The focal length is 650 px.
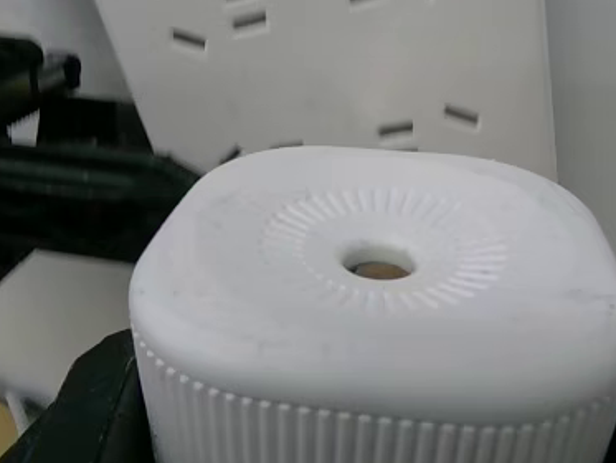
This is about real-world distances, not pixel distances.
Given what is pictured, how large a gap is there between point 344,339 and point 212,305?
14 millimetres

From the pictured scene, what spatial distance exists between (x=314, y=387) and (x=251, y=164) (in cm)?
4.5

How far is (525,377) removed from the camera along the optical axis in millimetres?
60

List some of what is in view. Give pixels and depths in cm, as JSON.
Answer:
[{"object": "heater", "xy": [379, 362], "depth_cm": 6.0}]

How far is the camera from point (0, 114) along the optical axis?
0.510 feet

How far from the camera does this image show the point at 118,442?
66 millimetres

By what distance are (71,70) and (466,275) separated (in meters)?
0.149

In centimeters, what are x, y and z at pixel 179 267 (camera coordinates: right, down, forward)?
(-1.4, 0.4, 7.2)

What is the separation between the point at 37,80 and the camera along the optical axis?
169 millimetres

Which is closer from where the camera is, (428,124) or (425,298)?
(425,298)

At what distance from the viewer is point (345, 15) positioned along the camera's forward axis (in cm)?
13.8

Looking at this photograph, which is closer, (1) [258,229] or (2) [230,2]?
(1) [258,229]

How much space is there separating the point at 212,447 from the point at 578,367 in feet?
0.122

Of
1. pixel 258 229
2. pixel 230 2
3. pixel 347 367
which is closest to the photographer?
pixel 347 367

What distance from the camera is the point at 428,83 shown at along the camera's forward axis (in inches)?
5.60

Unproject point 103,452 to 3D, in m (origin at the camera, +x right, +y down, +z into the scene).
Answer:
(-0.020, 0.022, 0.062)

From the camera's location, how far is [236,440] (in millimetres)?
63

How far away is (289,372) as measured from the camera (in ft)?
0.196
